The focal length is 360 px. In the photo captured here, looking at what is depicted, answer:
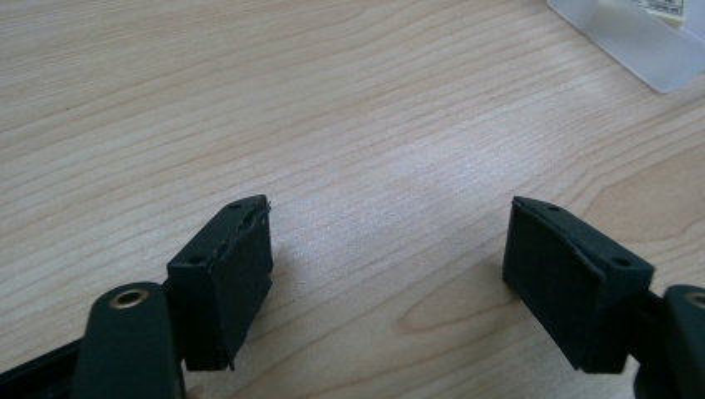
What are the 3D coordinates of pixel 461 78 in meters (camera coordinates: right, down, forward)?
(0.044, -0.048, 0.144)

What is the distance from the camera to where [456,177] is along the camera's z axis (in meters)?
0.12

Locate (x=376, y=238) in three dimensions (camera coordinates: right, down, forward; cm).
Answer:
(0.7, 1.2, 11.1)

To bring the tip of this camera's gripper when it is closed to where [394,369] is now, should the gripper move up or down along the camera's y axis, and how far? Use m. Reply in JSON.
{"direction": "down", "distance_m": 0.037}

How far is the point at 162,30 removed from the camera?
0.16 metres

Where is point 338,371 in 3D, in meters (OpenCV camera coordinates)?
(-0.004, 0.044, 0.093)

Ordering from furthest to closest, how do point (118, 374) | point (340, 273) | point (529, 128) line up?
point (529, 128)
point (340, 273)
point (118, 374)

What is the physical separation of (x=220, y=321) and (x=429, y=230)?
6.8 centimetres

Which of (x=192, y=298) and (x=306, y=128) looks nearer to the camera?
(x=192, y=298)

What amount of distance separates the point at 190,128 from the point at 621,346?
0.453ft

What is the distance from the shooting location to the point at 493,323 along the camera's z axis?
0.10 meters

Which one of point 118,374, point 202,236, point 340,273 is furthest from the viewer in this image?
point 340,273

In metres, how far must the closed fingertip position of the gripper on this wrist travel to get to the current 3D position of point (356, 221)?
0.008

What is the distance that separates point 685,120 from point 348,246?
0.14 m

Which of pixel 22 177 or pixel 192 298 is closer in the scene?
pixel 192 298

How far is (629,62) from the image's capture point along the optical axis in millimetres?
146

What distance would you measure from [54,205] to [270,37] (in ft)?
0.34

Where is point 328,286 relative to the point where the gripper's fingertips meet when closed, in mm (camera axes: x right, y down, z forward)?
(-17, 18, -10)

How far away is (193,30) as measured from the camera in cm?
15.9

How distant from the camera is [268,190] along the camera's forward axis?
0.392ft

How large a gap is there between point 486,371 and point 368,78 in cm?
11.0

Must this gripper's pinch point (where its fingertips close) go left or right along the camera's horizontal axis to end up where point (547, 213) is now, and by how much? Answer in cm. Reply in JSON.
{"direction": "right", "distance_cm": 3.4}

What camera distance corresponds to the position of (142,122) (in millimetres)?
134

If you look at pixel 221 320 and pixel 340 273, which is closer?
pixel 221 320

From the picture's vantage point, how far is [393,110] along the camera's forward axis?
136 millimetres

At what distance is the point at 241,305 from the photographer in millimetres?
75
